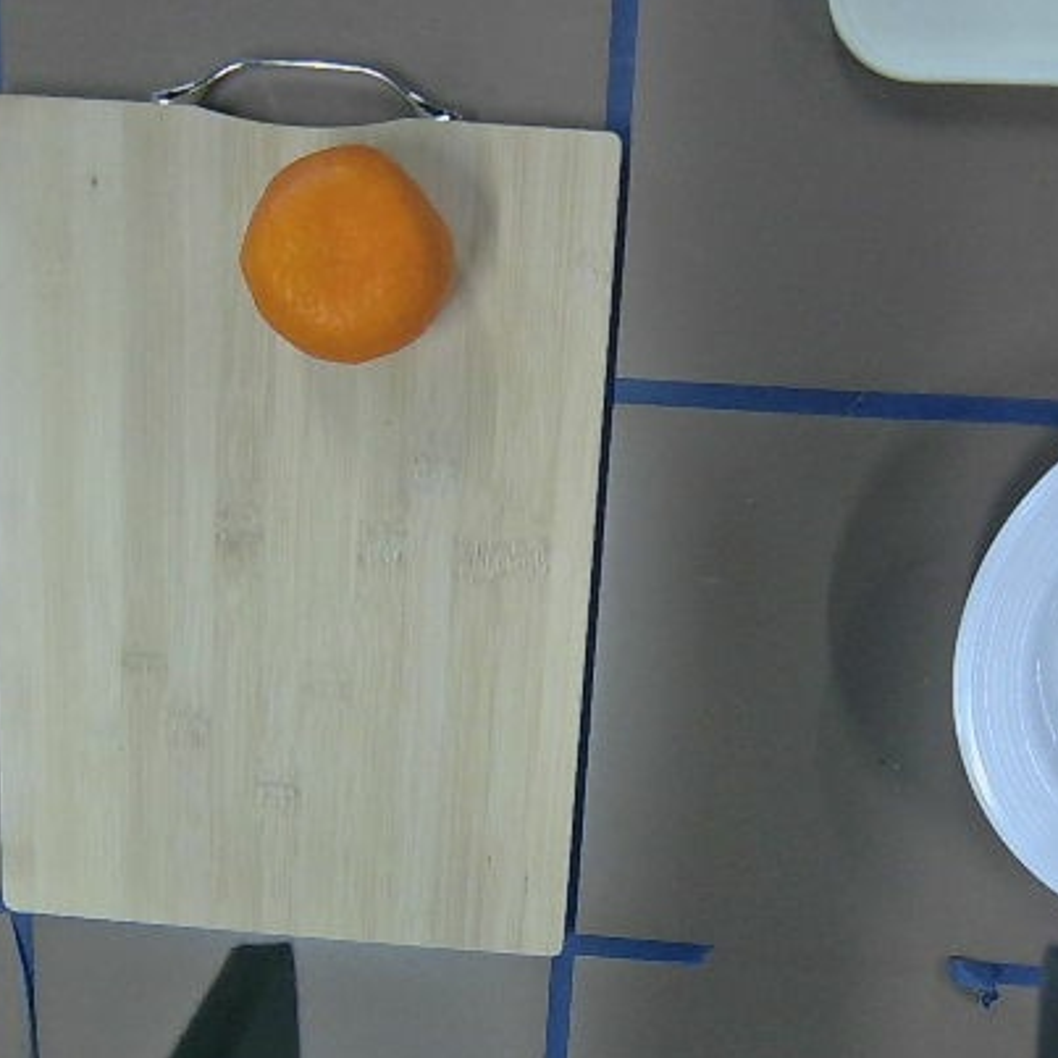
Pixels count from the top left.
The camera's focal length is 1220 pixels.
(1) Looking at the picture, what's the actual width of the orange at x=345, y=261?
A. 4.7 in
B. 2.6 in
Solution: B. 2.6 in
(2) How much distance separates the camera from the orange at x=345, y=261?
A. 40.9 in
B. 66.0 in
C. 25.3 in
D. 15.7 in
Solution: D. 15.7 in
